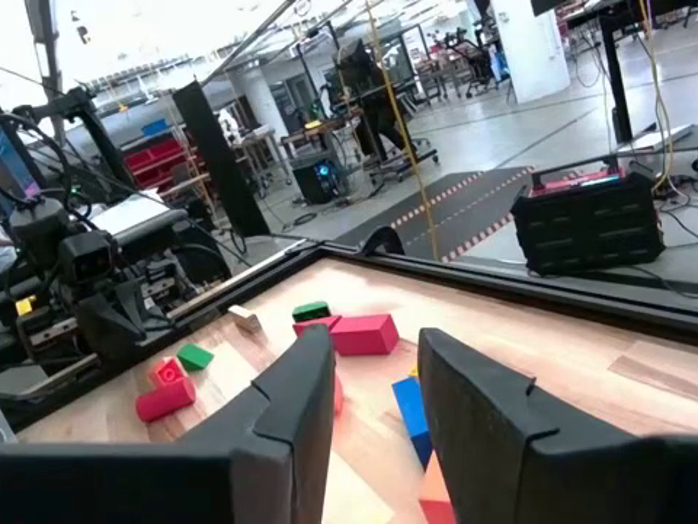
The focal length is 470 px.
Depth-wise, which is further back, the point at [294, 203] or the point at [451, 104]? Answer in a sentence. As for the point at [294, 203] and the point at [451, 104], the farther away is the point at [451, 104].
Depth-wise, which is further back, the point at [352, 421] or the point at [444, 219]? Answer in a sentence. As for the point at [352, 421] and the point at [444, 219], the farther away is the point at [444, 219].
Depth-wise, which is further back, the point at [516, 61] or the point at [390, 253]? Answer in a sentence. As for the point at [516, 61] and the point at [390, 253], the farther away is the point at [516, 61].
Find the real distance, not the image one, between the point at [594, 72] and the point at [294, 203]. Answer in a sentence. The distance from the point at [594, 72] to the point at [294, 203] is 335 cm.
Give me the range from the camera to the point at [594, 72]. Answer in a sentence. The estimated depth of the point at [594, 72] from the camera is 491 cm.
